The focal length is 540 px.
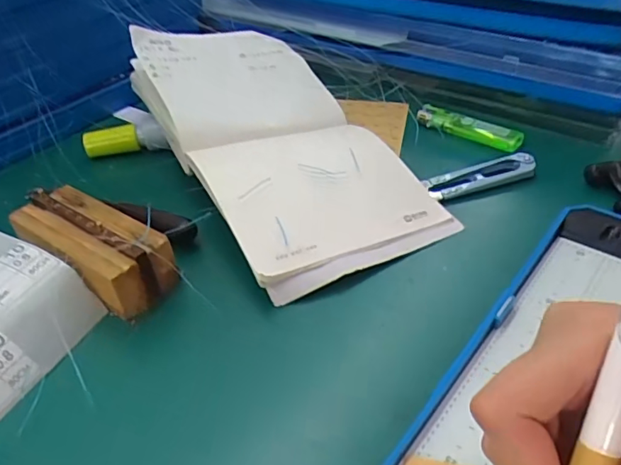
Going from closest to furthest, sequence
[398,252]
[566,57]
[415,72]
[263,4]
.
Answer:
[398,252] < [566,57] < [415,72] < [263,4]

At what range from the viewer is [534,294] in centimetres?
27.0

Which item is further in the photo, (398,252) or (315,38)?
(315,38)

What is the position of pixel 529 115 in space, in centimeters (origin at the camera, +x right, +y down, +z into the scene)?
(16.3, -8.7, 40.3)

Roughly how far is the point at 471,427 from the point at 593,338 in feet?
0.246

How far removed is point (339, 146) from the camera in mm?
356

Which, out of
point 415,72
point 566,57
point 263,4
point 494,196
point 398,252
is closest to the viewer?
point 398,252

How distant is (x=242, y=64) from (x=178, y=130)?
0.096m

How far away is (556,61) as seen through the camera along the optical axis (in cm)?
40.3

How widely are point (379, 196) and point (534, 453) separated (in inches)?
7.70

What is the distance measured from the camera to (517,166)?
14.12 inches

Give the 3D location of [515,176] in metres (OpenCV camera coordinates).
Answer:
(0.134, -0.036, 0.352)

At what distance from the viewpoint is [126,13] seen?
393mm

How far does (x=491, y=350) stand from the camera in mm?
245

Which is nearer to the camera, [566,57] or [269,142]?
[269,142]

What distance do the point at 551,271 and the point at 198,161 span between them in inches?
8.20

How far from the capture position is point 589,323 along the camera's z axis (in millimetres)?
167

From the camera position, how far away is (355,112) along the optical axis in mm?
446

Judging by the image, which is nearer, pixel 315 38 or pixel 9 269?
pixel 9 269

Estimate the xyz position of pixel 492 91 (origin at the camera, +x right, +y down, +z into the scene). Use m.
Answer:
(0.139, -0.108, 0.413)

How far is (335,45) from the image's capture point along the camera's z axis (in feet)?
1.529

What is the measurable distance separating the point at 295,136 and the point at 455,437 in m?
0.224

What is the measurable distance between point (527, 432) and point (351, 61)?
0.369 metres
